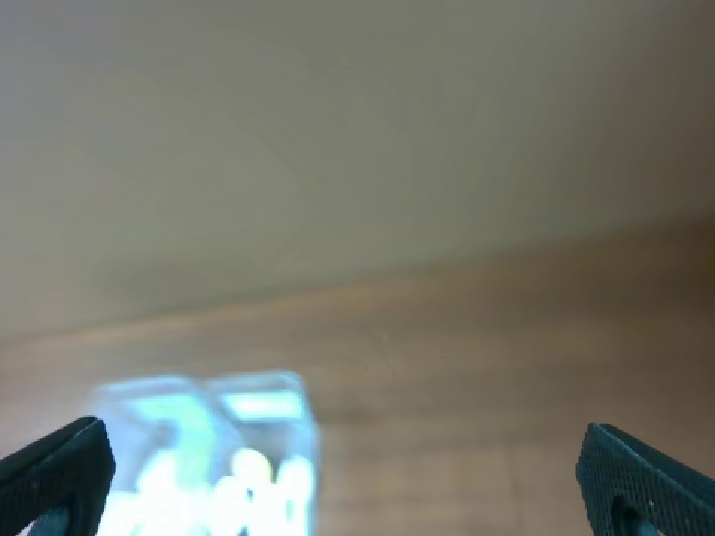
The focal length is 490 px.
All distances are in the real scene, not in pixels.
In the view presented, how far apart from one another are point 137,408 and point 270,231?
290 millimetres

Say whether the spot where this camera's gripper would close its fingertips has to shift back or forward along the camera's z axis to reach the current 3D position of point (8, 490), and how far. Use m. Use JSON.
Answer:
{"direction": "back", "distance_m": 0.029}

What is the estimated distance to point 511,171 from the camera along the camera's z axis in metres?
0.625

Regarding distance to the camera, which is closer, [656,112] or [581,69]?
[581,69]

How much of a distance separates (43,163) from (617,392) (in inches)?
28.44

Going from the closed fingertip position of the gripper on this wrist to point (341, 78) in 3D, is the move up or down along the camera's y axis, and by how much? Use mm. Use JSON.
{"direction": "up", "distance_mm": 236}

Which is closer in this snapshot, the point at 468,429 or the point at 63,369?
the point at 468,429

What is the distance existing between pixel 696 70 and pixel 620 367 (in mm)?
339

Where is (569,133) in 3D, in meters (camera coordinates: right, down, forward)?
(0.255, -0.162, 0.586)

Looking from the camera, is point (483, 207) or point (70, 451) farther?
point (483, 207)

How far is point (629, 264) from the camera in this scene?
65.9 centimetres

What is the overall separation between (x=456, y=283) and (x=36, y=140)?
1.847ft

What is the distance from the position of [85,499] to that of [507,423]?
1.742 ft

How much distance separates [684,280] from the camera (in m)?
0.624

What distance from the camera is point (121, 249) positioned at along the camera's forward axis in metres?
0.687

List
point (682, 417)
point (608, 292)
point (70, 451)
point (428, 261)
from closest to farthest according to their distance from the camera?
point (70, 451)
point (682, 417)
point (608, 292)
point (428, 261)

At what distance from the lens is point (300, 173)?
60.7 cm

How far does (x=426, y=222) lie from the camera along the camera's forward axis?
68.1 centimetres

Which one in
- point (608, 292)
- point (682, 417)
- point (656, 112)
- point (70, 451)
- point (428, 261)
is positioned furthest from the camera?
point (428, 261)

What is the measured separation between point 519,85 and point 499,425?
14.90 inches

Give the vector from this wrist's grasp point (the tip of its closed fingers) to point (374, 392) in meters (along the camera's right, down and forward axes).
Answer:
(0.024, 0.122, 0.516)

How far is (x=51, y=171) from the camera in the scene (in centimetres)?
57.9

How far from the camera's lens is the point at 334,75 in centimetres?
50.7

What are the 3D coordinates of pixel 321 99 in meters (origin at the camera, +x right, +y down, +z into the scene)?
(-0.040, -0.186, 0.529)

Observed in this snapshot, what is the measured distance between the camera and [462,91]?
533mm

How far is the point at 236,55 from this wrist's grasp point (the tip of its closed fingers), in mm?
476

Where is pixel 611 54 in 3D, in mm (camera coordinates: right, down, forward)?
(267, -225, 510)
